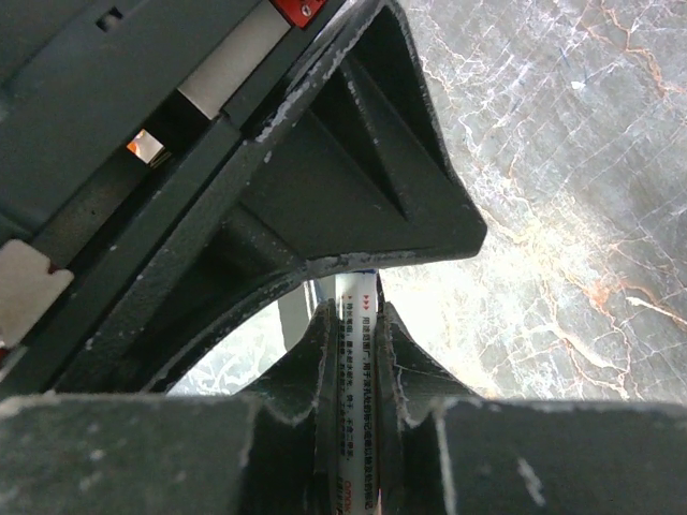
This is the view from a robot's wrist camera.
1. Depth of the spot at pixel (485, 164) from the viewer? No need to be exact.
26 cm
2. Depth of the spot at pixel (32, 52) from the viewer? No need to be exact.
7 cm
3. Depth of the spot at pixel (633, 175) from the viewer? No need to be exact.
20 cm
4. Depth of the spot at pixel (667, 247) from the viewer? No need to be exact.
19 cm
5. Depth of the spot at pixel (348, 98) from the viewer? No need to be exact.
10 cm
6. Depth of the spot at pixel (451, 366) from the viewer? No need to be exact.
27 cm
